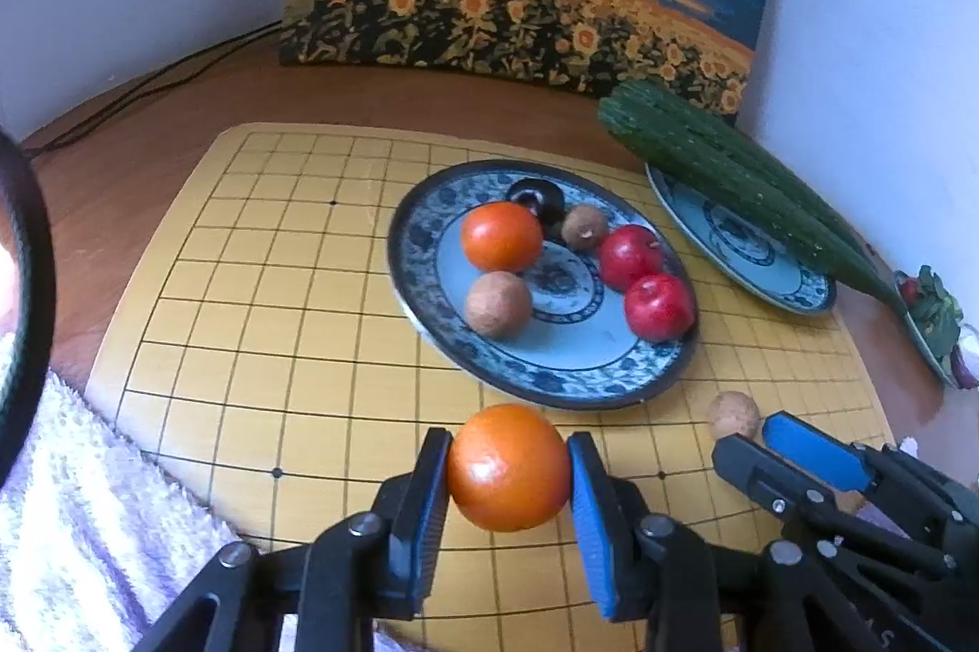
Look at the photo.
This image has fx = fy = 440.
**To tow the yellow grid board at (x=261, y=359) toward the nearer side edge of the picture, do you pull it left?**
yes

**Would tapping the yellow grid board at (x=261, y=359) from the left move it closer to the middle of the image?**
yes

